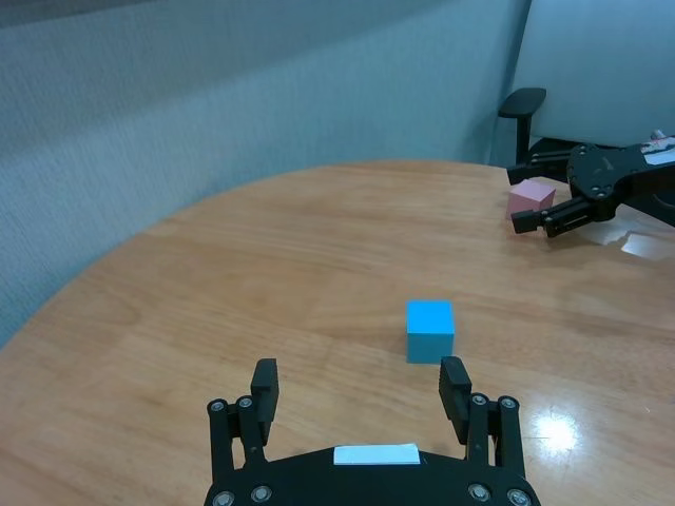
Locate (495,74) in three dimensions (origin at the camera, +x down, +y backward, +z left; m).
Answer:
(-0.518, -1.163, -0.460)

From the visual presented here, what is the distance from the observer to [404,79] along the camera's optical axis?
2.628 feet

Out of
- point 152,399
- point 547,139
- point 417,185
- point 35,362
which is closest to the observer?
point 152,399

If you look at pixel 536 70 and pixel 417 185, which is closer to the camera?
pixel 417 185

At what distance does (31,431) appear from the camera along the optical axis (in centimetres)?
27.1

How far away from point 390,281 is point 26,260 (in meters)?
0.336

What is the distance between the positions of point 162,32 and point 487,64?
3.099 feet

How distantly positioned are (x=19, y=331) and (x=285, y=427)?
10.32 inches

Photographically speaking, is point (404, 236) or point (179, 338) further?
point (404, 236)

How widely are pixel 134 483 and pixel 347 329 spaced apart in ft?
0.544

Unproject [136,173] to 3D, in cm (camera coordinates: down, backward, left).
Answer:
(-9.0, -44.1, 21.0)

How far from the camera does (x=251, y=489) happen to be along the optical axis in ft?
0.330

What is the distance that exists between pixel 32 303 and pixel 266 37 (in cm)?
40.1

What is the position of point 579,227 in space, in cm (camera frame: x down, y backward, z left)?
(-2.8, -38.1, -22.9)

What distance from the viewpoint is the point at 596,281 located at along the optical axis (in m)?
0.324

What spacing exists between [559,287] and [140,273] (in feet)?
1.222

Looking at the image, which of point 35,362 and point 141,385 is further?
point 35,362

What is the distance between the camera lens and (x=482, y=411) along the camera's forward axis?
139 mm

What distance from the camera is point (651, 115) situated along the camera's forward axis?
1.079 m

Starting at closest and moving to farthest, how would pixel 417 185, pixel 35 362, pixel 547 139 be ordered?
pixel 35 362 < pixel 417 185 < pixel 547 139

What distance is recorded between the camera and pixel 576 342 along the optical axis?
28.1 centimetres

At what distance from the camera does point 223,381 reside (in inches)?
11.34

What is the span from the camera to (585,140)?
1.192 m
